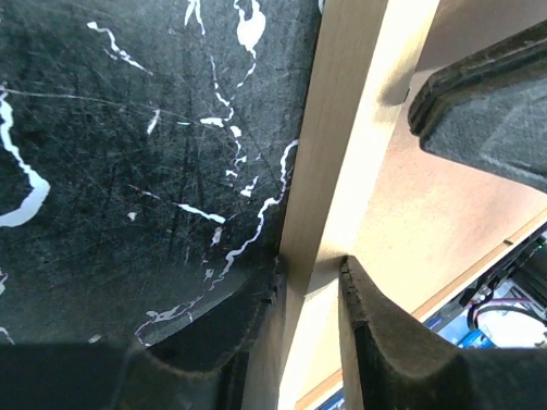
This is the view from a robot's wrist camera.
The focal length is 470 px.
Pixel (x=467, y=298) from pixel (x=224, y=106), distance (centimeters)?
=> About 47.9 cm.
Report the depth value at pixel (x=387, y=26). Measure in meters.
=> About 0.085 m.
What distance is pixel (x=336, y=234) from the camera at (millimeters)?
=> About 130 mm.
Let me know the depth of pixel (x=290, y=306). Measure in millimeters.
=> About 153 mm.
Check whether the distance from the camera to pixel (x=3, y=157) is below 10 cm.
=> Yes.
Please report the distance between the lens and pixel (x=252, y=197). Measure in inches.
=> About 4.7 in.
